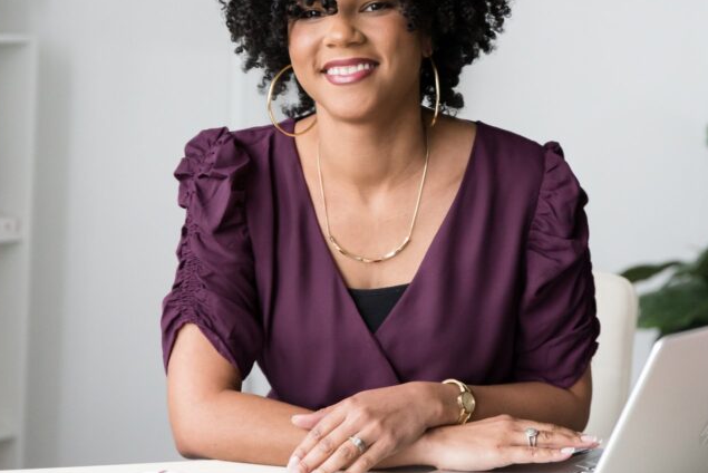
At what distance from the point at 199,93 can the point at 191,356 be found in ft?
5.93

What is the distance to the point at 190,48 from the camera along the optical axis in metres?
3.56

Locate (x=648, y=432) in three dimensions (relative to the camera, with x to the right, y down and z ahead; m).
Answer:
(0.28, 0.18, 1.28)

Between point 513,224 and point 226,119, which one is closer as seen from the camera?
point 513,224

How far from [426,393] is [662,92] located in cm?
247

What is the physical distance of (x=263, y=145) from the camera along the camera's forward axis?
82.7 inches

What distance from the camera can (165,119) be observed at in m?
3.56

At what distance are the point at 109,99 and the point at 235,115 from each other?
33cm

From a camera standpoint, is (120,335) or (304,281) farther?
(120,335)

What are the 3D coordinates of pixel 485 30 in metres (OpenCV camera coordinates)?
(0.21, -0.33, 2.18)

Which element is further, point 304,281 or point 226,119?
point 226,119

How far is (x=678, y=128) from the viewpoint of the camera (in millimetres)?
4005

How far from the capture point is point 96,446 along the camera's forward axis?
3643 millimetres

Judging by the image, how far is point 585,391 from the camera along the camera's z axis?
201 cm

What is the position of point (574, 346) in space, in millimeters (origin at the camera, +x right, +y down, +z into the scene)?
(324, 161, 1990)

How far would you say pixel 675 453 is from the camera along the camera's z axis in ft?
4.49

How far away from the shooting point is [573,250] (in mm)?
1993

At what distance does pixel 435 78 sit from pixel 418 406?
2.19 feet

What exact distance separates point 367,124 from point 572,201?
330 millimetres

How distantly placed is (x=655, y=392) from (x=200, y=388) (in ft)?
2.50

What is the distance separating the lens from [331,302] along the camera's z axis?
1980mm
